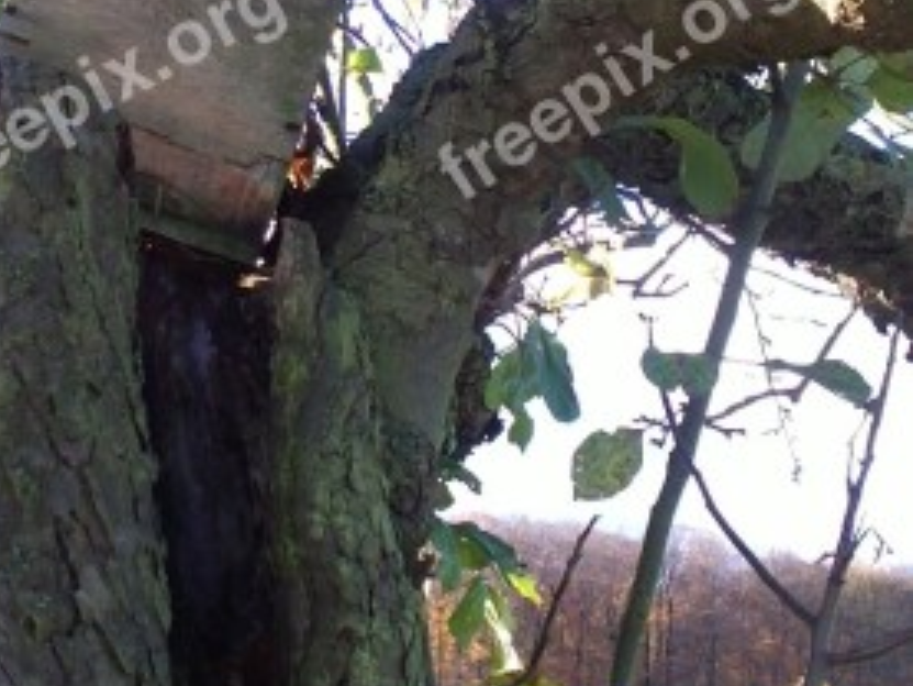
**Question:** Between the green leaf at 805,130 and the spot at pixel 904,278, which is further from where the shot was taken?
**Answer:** The spot at pixel 904,278.

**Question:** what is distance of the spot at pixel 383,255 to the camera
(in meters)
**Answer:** Approximately 1.44 m.

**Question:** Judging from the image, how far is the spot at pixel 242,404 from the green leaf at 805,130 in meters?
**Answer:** Approximately 0.30 m.

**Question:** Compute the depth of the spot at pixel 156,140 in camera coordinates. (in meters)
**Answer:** Approximately 1.52 m.

